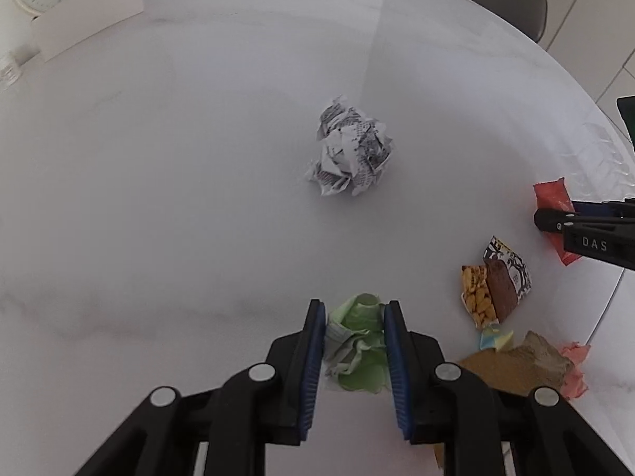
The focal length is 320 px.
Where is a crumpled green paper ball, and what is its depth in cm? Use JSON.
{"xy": [358, 346], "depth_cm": 10.6}
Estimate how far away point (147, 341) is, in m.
0.162
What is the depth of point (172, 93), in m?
0.257
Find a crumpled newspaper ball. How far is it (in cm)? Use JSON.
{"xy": [351, 152], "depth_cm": 19.2}
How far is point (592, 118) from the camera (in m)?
0.374
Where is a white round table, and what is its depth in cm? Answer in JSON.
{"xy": [175, 189], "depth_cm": 21.2}
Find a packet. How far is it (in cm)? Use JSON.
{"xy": [550, 195], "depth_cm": 23.3}
